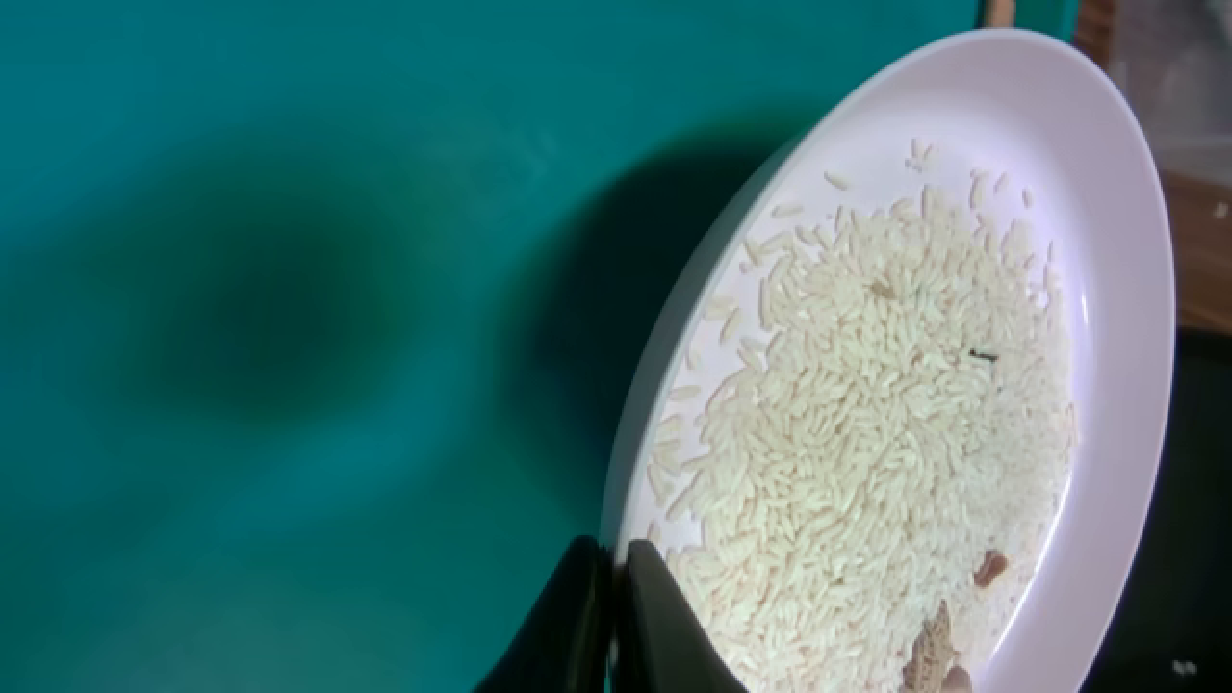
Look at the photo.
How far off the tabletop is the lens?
Roughly 15 cm
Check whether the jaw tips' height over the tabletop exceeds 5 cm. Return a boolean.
True
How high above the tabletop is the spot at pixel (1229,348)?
Roughly 0 cm
